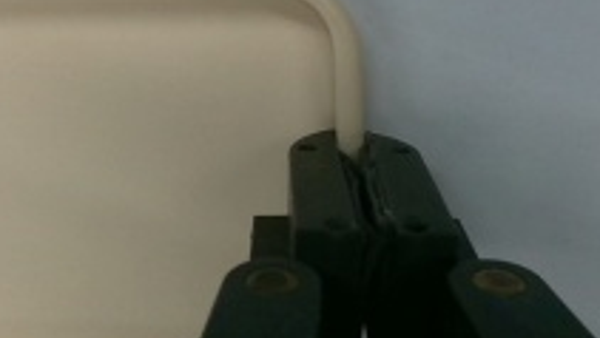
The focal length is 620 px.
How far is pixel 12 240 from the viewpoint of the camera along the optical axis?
0.390 feet

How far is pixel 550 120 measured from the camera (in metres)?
0.110

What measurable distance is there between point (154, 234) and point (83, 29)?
0.040 m

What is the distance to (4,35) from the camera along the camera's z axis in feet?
0.355

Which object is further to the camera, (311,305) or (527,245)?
(527,245)

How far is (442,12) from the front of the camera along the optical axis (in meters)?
0.105

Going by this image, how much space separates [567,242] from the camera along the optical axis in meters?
0.116

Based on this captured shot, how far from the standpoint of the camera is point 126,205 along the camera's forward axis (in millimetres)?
116

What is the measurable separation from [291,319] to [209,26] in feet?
0.201

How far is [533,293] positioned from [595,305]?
6.3cm

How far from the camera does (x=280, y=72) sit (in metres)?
0.108

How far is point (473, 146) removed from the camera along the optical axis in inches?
4.39

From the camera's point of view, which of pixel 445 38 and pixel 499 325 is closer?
pixel 499 325

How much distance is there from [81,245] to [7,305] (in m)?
0.021

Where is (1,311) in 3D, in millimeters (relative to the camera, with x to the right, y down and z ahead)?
(-60, 28, 123)

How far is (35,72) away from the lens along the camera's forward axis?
11.0 centimetres

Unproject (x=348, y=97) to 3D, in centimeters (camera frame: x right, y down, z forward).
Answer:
(0.8, -1.2, 10.5)

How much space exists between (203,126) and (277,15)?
0.024m

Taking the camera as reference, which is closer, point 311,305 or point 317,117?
point 311,305

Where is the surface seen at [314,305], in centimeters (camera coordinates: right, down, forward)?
(0.1, 1.4, 6.4)

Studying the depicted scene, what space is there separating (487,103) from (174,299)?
2.73 inches
